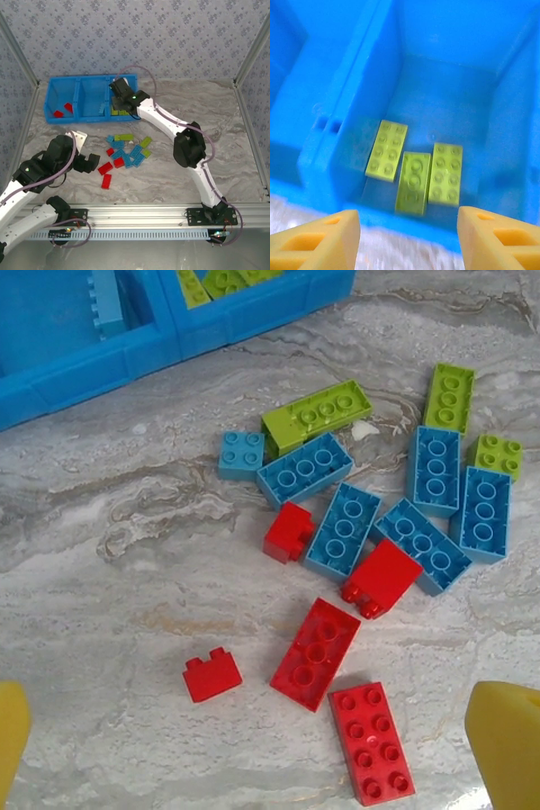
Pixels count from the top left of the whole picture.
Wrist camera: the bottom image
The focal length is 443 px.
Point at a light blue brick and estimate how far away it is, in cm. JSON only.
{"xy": [106, 298], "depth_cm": 35.9}
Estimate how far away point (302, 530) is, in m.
0.295
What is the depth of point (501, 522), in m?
0.302
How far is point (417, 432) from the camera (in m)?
0.323
